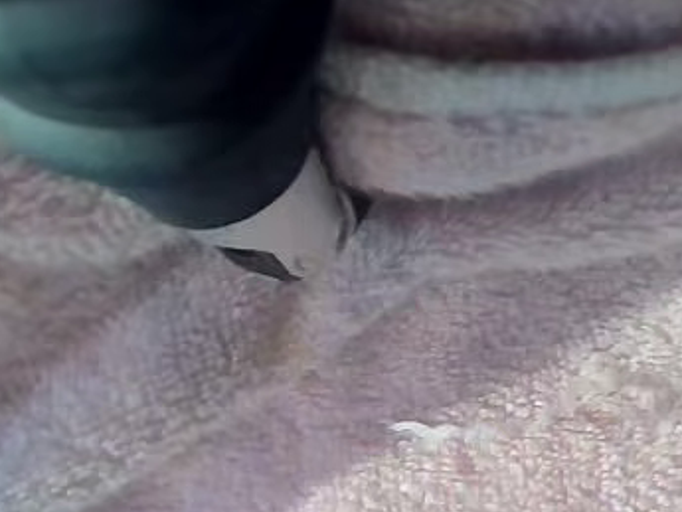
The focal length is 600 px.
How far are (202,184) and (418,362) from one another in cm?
6.7

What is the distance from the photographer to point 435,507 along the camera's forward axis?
13.1 centimetres

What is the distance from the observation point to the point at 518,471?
0.130 m

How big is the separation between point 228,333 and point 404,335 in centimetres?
3.5

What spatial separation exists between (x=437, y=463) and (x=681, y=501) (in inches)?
2.12

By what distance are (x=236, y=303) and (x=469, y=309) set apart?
47 millimetres

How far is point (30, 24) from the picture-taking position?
58 mm

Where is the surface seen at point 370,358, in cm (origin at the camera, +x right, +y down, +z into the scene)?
(0.6, 2.0, 11.8)

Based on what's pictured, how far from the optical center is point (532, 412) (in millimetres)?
129

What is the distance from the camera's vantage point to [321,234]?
96 mm

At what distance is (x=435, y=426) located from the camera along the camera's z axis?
127mm

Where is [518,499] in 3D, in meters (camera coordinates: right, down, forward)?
(0.038, 0.051, 0.131)

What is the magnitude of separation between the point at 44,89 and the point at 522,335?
9.9cm

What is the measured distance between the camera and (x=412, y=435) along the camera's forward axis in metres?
0.126

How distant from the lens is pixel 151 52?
60 millimetres

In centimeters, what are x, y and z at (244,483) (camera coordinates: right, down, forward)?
(-2.0, 4.6, 12.7)

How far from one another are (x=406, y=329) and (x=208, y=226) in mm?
51

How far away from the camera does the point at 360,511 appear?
0.432ft

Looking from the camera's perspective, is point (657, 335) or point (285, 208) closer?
point (285, 208)

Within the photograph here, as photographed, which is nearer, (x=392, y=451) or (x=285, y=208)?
(x=285, y=208)
